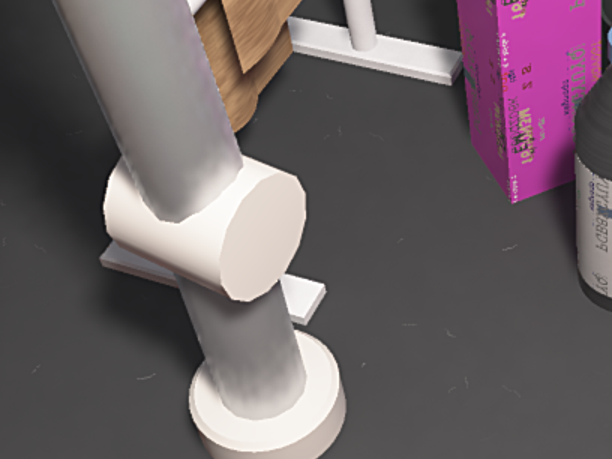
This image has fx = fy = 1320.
How distant is the point at (518, 341) from the box at (527, 21), in inches? Round it. Digits only. Answer: 8
Which of the point at (231, 104) and the point at (78, 32) is the camera farther from? Answer: point at (231, 104)
What's the distance from my viewpoint to the box at (527, 21), in inches? Round it. Digits only. Answer: 32
Let me check the distance from the point at (266, 419) to the point at (531, 293). (in inches) Round it. Digits only. Answer: 8
From the camera's point of view, is the point at (582, 116) or the point at (321, 50) farther away? Answer: point at (321, 50)
